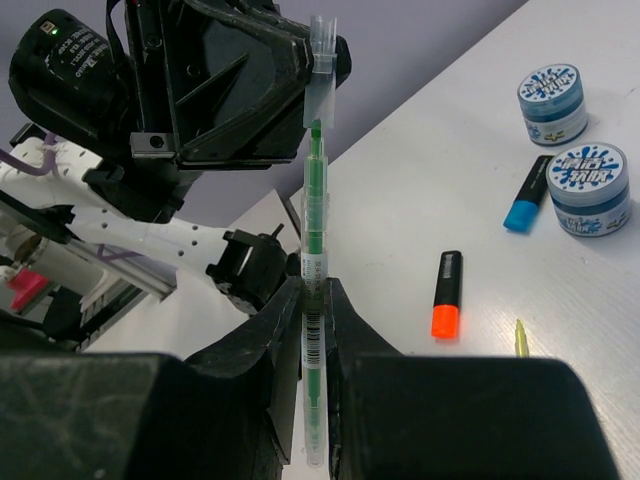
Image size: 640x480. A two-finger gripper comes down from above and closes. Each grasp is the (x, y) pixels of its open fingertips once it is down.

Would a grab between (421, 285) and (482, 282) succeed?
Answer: Yes

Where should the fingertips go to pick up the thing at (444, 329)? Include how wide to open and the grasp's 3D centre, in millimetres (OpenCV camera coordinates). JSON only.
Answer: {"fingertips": [[429, 295], [470, 293]], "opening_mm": 47, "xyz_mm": [134, 64, 436]}

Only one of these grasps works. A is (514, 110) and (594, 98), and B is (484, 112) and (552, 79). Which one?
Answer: A

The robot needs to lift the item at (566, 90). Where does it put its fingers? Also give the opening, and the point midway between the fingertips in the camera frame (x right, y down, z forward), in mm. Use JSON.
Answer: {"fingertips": [[513, 116], [593, 90]], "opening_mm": 85, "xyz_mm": [264, -157, 460]}

